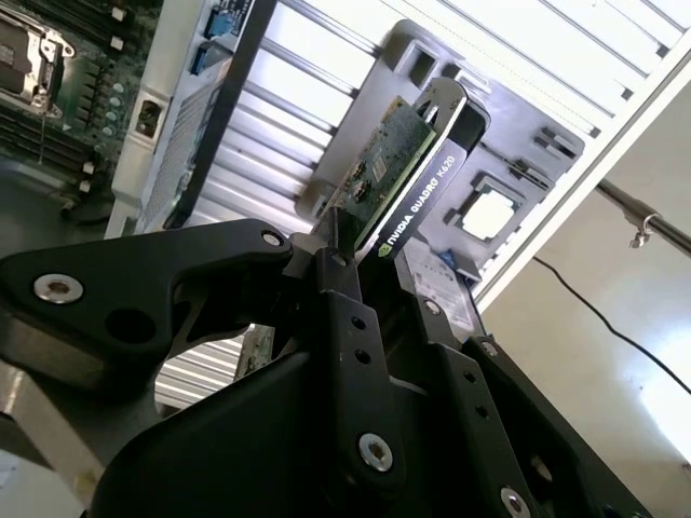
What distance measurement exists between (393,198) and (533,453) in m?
0.074

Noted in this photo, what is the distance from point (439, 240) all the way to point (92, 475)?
0.429m

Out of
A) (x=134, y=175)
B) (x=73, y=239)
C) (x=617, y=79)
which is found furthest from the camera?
(x=617, y=79)

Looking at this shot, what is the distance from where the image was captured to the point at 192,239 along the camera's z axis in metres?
0.091

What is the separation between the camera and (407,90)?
0.381 metres

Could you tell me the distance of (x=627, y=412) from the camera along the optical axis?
199.5cm

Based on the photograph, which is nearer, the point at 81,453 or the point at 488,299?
the point at 81,453

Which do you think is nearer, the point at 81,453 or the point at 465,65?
the point at 81,453

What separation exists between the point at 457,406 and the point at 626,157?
59.77 inches

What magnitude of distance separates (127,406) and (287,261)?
0.051 metres

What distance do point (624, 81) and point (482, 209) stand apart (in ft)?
0.555

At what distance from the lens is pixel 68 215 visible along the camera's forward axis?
1.225 feet

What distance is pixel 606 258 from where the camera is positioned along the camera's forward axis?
1.521m

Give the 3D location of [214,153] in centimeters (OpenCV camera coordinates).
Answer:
(-12.0, -9.6, 39.2)

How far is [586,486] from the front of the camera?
0.079 m

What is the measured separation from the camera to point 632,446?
7.001 ft

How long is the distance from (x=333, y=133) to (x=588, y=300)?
1.566 meters

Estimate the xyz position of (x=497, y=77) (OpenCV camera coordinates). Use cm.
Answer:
(13.7, -16.3, 38.1)

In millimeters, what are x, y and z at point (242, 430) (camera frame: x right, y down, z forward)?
(-15, 26, 64)

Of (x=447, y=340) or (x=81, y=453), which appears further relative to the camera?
(x=447, y=340)

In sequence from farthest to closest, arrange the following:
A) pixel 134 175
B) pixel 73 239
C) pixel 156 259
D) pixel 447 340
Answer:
pixel 73 239
pixel 134 175
pixel 447 340
pixel 156 259

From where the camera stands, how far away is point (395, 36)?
0.355 m

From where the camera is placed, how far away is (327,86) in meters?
0.383
